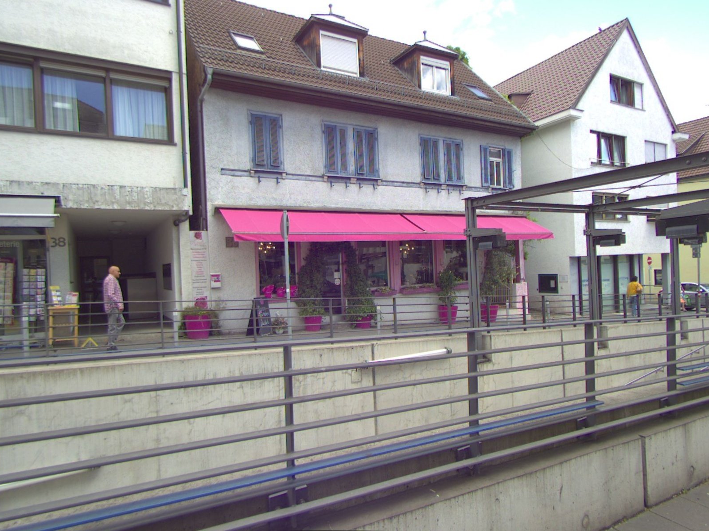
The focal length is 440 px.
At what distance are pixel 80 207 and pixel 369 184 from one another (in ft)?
26.9

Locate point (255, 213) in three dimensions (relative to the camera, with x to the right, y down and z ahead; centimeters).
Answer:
(-264, -132, 1143)

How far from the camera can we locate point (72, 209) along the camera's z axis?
9623mm

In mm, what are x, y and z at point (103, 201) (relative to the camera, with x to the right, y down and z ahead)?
(-5462, -1349, 9218)

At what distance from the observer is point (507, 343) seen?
6.70 m

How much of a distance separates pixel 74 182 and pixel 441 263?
11226mm

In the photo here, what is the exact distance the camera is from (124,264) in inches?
692

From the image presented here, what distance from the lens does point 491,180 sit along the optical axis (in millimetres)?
17261

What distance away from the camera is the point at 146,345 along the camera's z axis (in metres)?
9.18

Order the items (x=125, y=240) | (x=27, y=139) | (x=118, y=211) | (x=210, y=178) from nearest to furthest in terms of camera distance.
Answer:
(x=27, y=139) → (x=118, y=211) → (x=210, y=178) → (x=125, y=240)

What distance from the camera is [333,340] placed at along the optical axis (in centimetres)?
1047

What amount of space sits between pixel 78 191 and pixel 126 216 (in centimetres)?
256

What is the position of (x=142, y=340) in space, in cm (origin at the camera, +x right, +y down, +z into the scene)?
(-486, 165, 974)

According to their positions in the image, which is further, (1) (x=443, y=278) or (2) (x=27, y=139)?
(1) (x=443, y=278)

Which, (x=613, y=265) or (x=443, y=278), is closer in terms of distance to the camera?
(x=443, y=278)

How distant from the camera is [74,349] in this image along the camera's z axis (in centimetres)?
853

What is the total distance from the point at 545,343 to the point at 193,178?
10027mm

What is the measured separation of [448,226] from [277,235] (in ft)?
19.7

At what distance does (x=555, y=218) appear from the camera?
1994cm

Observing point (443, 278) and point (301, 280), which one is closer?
point (301, 280)

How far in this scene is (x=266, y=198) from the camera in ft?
40.0

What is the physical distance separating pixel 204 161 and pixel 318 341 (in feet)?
18.0

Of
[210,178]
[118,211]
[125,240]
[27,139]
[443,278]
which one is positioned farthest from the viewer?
[125,240]
